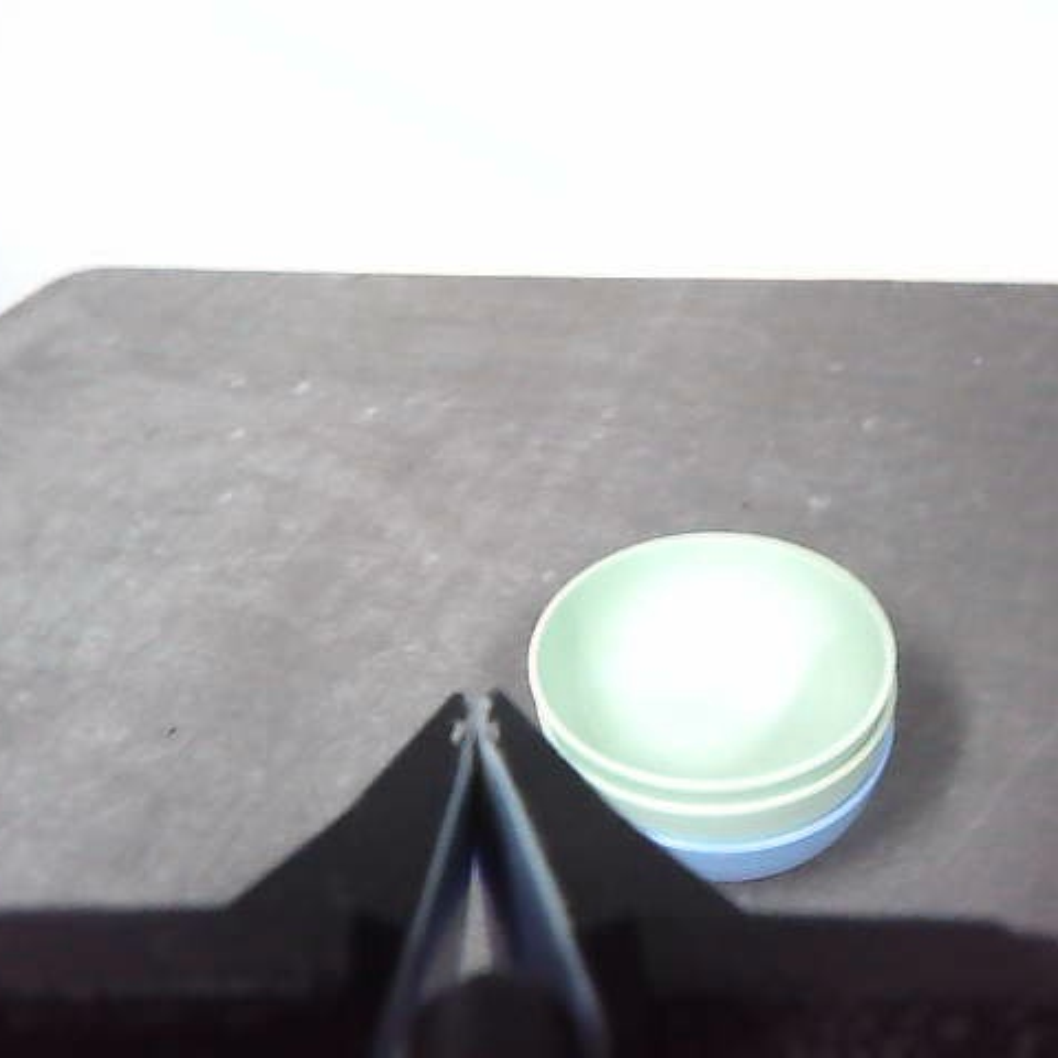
Prompt: I'm about to grab the pale green bowl at (x=713, y=666). How wide is it?
Response: 5.2 inches

Prompt: Let me know the depth of the pale green bowl at (x=713, y=666).
Response: 17.4 inches

